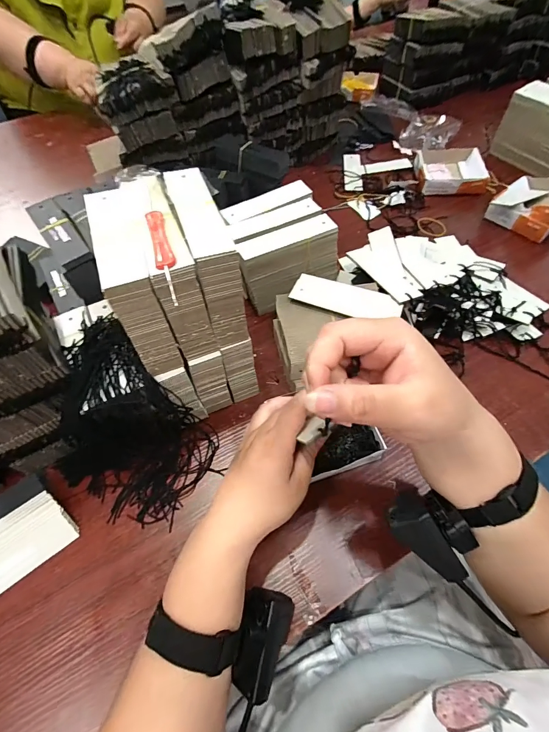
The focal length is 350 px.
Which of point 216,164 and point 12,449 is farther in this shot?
point 216,164

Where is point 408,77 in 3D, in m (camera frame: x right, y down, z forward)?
(0.306, -0.658, 0.801)

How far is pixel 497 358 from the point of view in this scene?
451 millimetres

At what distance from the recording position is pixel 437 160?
72.3 centimetres

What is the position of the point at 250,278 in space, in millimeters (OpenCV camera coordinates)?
(-31, -112, 447)

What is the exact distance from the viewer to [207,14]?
50.1 cm

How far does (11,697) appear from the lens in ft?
0.957

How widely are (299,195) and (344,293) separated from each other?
16.3 centimetres

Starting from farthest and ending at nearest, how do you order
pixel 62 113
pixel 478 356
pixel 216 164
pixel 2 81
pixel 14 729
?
pixel 2 81
pixel 62 113
pixel 216 164
pixel 478 356
pixel 14 729

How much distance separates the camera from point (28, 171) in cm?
79.7

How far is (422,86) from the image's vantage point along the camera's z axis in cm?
80.9

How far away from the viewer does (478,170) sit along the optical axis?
25.76 inches

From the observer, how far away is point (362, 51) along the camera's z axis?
970 millimetres

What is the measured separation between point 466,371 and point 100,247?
421 mm

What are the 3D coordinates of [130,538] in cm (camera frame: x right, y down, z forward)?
(-14.4, 17.2, 35.2)

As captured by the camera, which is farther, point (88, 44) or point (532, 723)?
point (88, 44)

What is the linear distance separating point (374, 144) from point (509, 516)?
0.776 meters

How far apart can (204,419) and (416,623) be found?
33.0 cm

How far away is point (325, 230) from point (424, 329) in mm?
181

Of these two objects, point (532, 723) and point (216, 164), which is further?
point (216, 164)

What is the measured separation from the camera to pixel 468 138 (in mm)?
773

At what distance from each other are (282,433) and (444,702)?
19.2 centimetres

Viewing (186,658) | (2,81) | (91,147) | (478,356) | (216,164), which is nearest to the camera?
(186,658)
